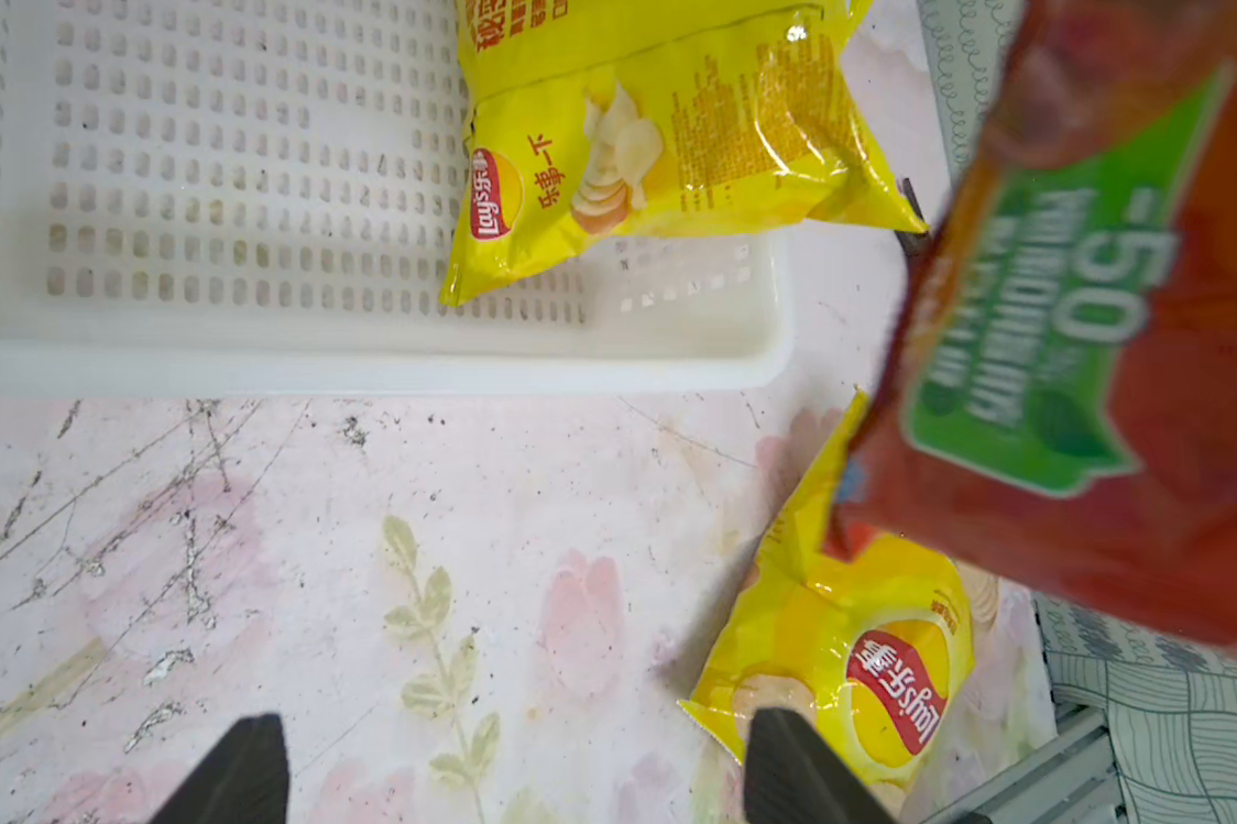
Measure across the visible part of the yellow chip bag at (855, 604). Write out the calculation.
Physical span ≈ 12.9 cm
Endpoints: (758, 556), (972, 663)
Apparent span = √((972 - 758)² + (663 - 556)²) = 239 px
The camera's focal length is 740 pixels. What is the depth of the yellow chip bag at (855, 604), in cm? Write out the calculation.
Depth = focal length · physical span / apparent span = 740 · 12.9 / 239 = 39.9 cm
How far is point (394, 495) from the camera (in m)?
0.342
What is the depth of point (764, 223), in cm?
32.6
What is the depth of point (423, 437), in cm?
35.5
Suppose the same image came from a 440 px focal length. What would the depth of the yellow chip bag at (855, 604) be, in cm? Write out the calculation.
Depth = focal length · physical span / apparent span = 440 · 12.9 / 239 = 23.7 cm
